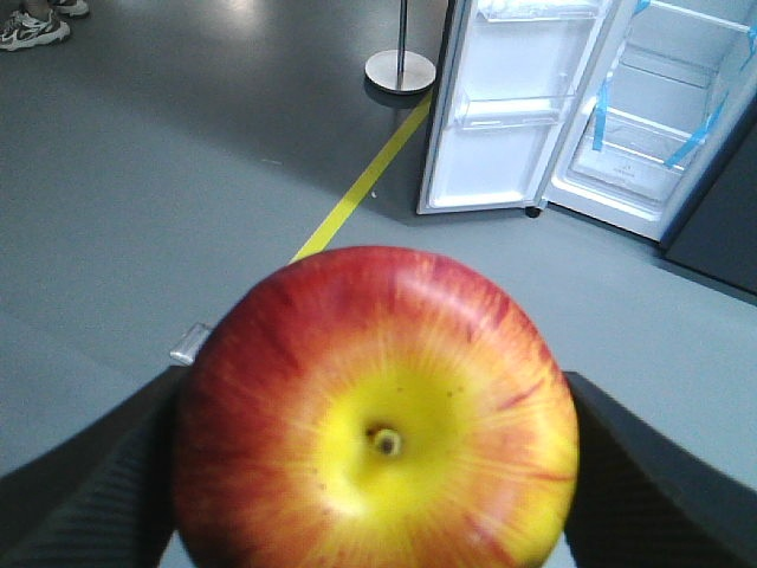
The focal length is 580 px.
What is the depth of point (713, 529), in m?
0.070
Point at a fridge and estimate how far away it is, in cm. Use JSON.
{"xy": [593, 107], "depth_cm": 159.6}
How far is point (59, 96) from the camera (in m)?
2.085
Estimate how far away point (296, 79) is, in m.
2.228
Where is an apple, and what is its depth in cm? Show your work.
Position in the image: (376, 413)
Edges: (179, 407), (573, 407)
Size in the image = 573 - 179 = 394 px
Actual size ≈ 6.8 cm
Distance = focal length · actual size / size in the image = 580 · 6.8 / 394 = 10.0 cm
